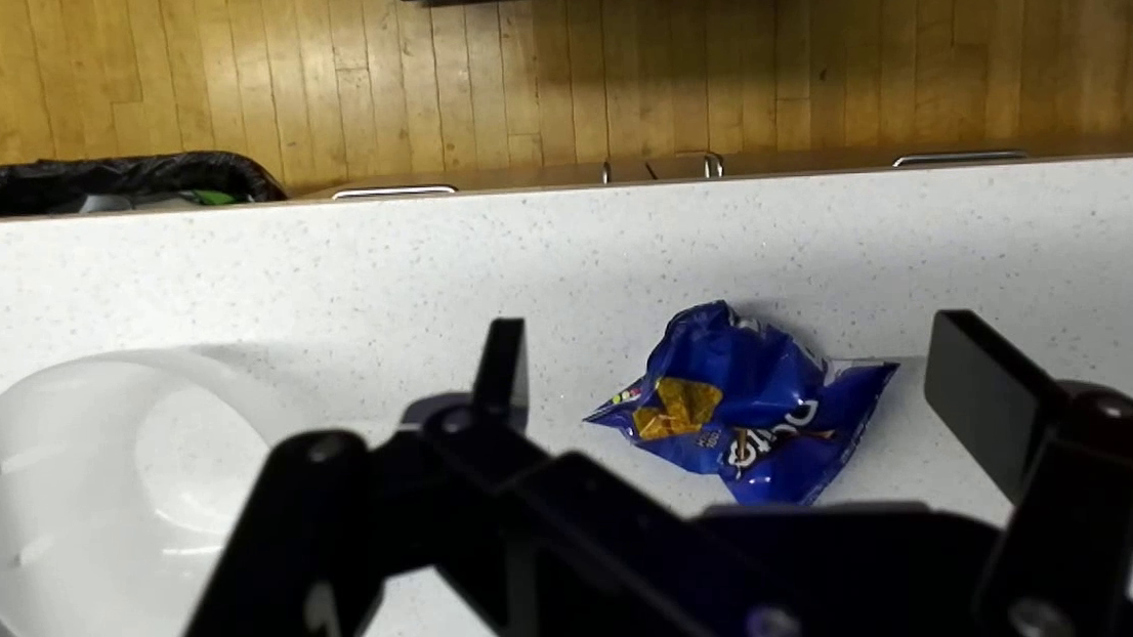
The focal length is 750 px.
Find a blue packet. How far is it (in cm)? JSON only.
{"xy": [745, 412], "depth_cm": 43.3}
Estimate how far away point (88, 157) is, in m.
1.35
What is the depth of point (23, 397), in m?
0.41
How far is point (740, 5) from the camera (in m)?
1.27
